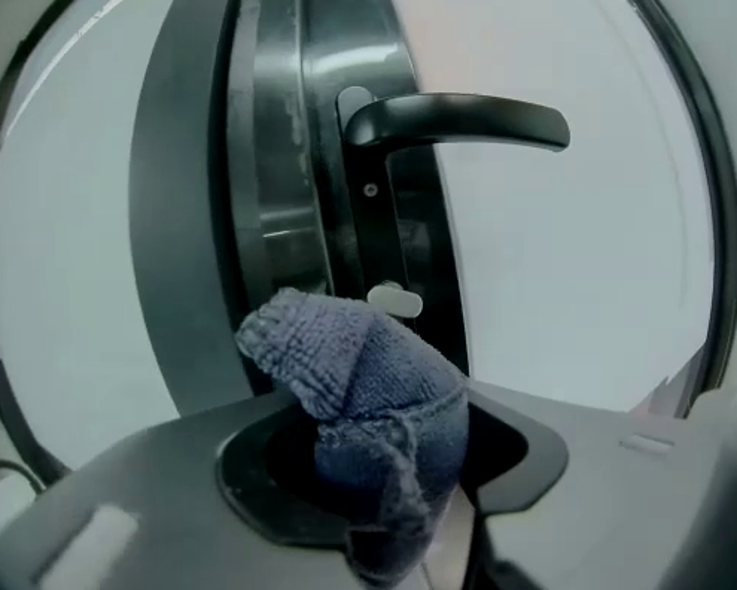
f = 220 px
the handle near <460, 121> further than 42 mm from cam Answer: Yes.
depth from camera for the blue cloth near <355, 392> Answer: 75 mm or so.
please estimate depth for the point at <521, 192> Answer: That's 141 mm.
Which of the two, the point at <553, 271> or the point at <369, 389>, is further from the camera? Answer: The point at <553, 271> is farther.
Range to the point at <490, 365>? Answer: The depth is 165 mm.
